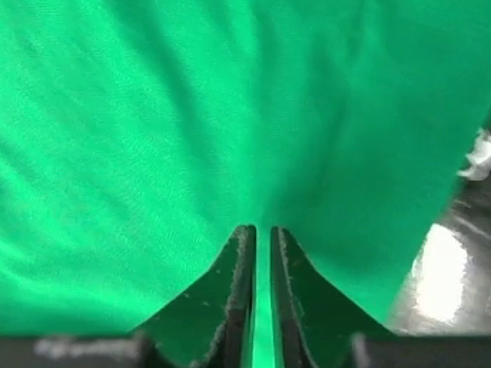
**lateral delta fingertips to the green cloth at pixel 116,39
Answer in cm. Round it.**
left by 4

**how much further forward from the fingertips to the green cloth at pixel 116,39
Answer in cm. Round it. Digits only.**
4

